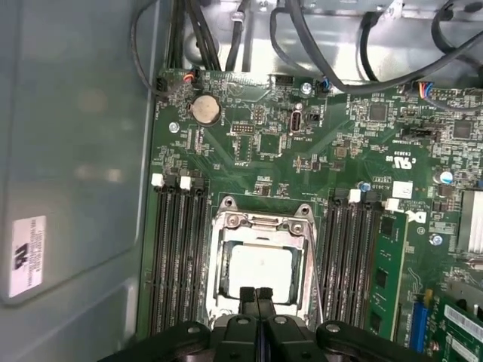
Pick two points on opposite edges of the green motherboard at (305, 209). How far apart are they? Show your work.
Real size ≈ 22.5 cm
Endpoints: (147, 203), (460, 216)
Size in pixels = √((460 − 147)² + (216 − 203)²) = 313 px
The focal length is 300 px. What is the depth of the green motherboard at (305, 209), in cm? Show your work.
Depth = focal length × real size ÷ size in pixels = 300 × 22.5 ÷ 313 = 21.6 cm
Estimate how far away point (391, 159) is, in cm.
21.0
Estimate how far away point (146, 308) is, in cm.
22.8
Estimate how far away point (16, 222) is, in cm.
11.3
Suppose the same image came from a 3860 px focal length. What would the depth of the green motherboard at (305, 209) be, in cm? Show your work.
Depth = focal length × real size ÷ size in pixels = 3860 × 22.5 ÷ 313 = 277.5 cm
